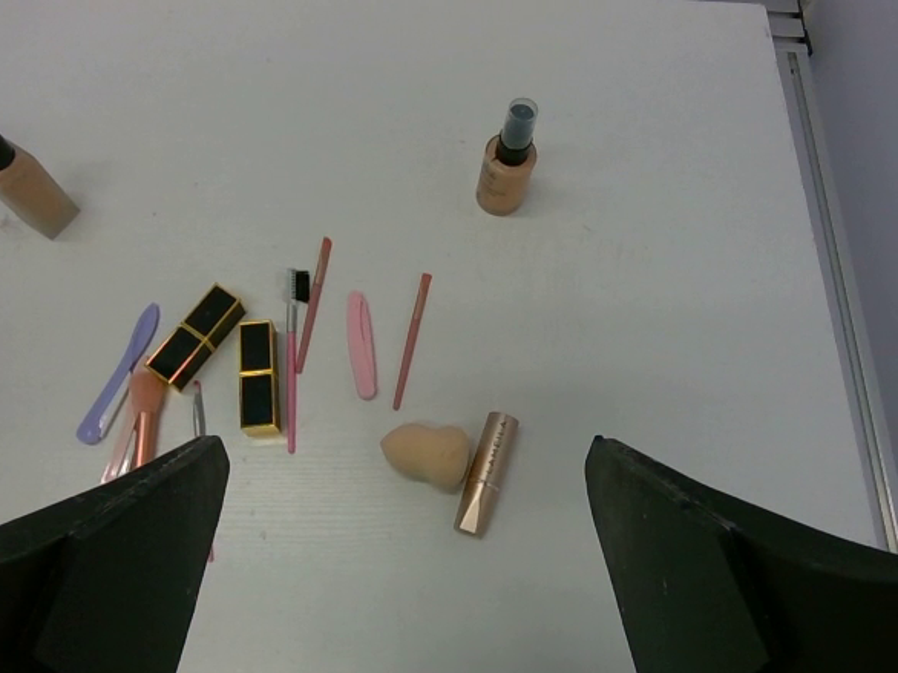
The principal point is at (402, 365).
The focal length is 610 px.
### How far and in which direction is the gold lipstick tube from the gripper's fingertips? Give it as x, y, z in cm using camera axes x right, y down, z forward.
(5.2, 5.2, 22.9)

### With x right, y down, z forward as the camera axes, give the position of the beige egg-shaped sponge relative to the gripper's fingertips in cm.
(1.5, 3.2, 21.9)

### What is the vector from the point where the gripper's fingertips close together to the tan bottle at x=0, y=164? Camera axes: x right, y down, z forward. Unit: cm.
(-25.5, -14.8, 22.9)

